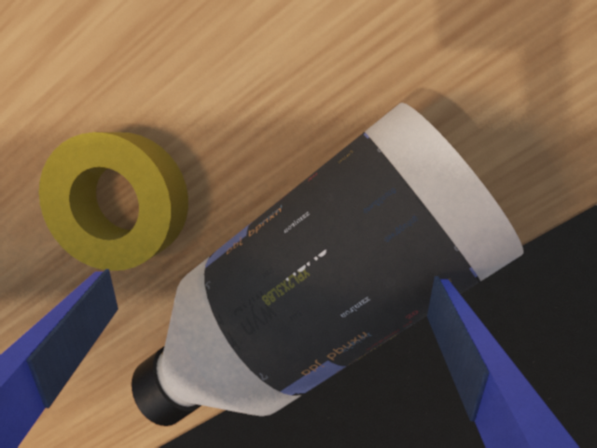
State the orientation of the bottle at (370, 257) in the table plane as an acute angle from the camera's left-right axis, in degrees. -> ~39 deg
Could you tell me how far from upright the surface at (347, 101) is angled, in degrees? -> ~90 deg
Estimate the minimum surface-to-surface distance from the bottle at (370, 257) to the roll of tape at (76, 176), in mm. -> ~19 mm
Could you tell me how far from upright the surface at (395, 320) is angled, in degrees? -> ~54 deg
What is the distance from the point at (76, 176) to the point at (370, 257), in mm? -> ~131 mm
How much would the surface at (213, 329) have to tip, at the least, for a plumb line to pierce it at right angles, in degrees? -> ~26 deg
